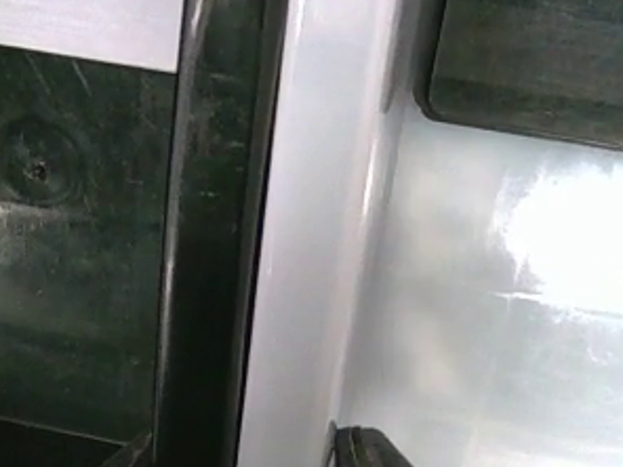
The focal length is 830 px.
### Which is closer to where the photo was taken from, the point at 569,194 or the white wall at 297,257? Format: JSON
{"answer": "white wall at 297,257"}

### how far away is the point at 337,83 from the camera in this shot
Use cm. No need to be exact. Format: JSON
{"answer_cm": 10}

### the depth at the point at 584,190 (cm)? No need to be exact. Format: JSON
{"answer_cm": 17}

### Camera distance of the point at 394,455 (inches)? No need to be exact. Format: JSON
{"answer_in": 5}

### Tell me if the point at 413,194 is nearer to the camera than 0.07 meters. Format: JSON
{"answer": false}

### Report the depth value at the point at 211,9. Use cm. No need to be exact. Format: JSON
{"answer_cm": 10}

